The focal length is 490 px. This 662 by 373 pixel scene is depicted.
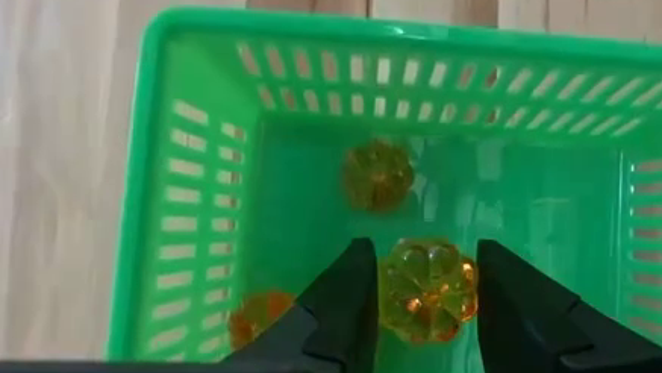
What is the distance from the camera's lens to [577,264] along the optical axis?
153mm

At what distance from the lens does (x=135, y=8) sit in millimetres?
172

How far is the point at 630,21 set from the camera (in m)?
0.159

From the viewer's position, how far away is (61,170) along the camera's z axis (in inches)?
6.69

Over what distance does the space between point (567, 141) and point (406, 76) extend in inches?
2.58

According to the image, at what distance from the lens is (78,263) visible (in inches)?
6.59

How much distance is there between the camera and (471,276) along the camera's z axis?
0.299ft

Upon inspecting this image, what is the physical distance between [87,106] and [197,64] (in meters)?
0.067

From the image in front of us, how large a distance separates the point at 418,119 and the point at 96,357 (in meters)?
0.128

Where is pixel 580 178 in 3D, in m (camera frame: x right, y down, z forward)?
(0.083, -0.003, 0.155)

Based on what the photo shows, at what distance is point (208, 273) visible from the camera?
14.3 centimetres

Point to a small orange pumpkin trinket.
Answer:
(424, 288)

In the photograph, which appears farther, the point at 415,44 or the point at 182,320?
the point at 182,320

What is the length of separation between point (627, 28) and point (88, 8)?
0.607 feet

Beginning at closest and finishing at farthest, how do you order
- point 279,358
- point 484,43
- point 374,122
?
point 279,358
point 484,43
point 374,122

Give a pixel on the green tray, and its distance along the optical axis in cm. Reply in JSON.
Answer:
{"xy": [196, 178], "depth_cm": 13.2}

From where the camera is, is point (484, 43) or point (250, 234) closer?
point (484, 43)

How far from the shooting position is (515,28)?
16.1 centimetres

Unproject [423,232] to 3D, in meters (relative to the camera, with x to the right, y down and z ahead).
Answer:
(0.030, 0.015, 0.158)
